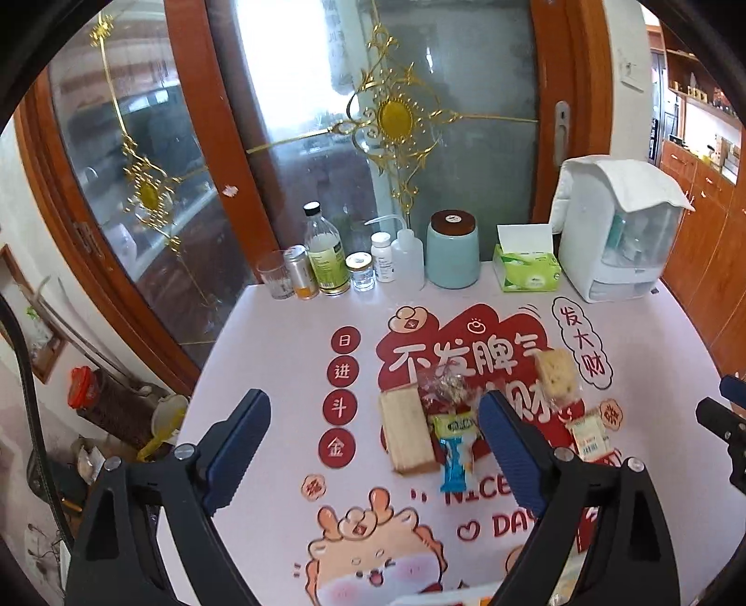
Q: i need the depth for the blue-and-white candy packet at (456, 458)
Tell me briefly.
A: Close to 0.314 metres.
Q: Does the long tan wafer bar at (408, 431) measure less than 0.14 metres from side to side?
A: yes
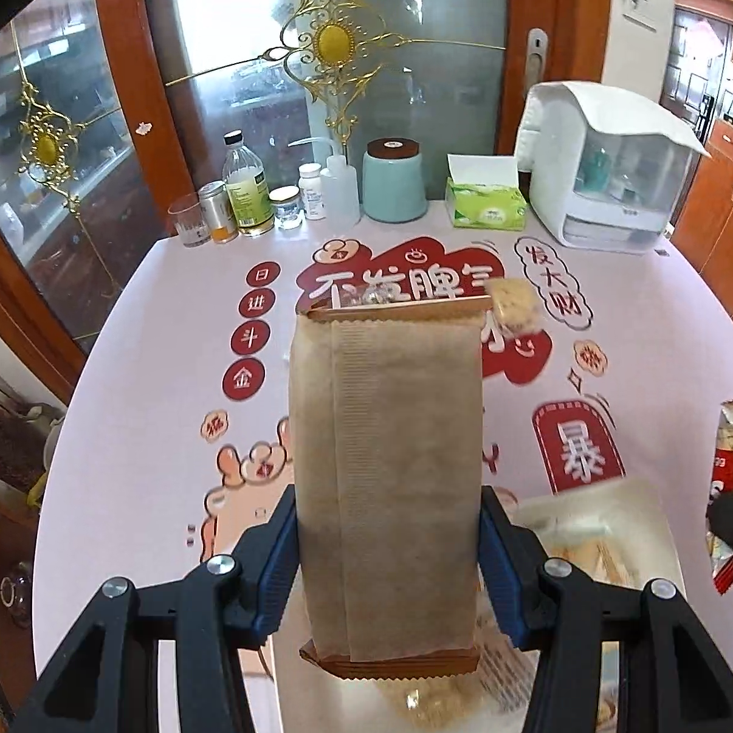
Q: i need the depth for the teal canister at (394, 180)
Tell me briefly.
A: Close to 0.523 metres.
